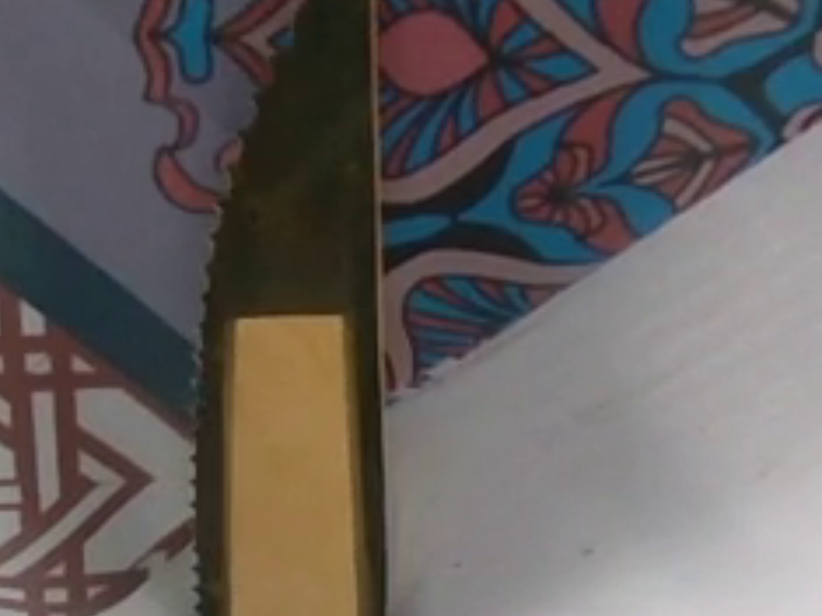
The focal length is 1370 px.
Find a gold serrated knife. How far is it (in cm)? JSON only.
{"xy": [288, 351], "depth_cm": 10.9}
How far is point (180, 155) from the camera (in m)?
0.099
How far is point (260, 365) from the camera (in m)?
0.110
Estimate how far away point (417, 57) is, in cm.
9.3
